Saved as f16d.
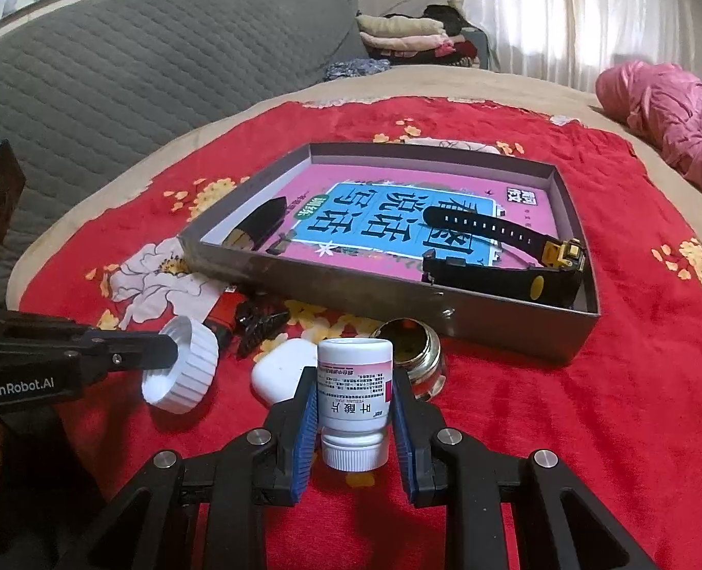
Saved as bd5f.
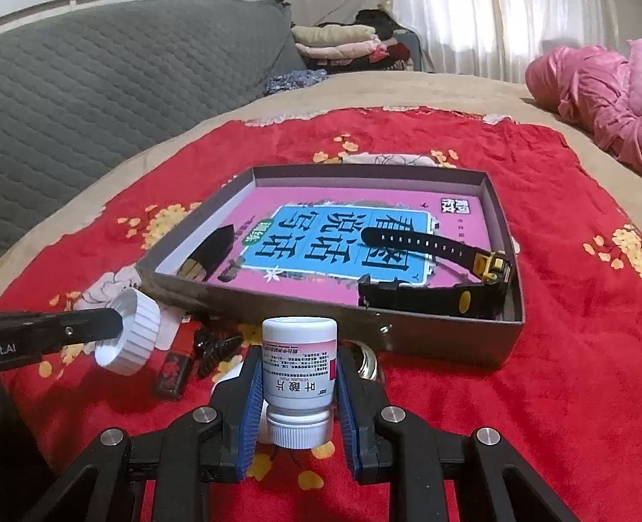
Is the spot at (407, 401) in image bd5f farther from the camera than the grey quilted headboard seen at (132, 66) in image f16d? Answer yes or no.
no
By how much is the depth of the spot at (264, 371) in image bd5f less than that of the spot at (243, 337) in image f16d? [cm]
9.0 centimetres
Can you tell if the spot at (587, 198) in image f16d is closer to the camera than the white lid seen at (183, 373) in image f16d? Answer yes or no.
no
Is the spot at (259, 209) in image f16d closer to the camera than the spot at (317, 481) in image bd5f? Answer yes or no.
no
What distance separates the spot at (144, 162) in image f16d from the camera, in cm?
about 60.4 centimetres
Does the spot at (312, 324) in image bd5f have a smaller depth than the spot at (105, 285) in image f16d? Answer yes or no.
yes
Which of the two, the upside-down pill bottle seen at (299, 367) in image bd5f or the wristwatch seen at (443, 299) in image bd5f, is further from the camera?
the wristwatch
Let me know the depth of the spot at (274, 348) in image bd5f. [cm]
about 9.9 centimetres
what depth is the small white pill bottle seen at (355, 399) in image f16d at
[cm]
about 9.6 centimetres
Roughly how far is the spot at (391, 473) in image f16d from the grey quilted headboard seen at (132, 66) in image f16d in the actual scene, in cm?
about 95.7 centimetres
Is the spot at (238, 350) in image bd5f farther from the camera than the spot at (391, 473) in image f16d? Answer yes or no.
yes
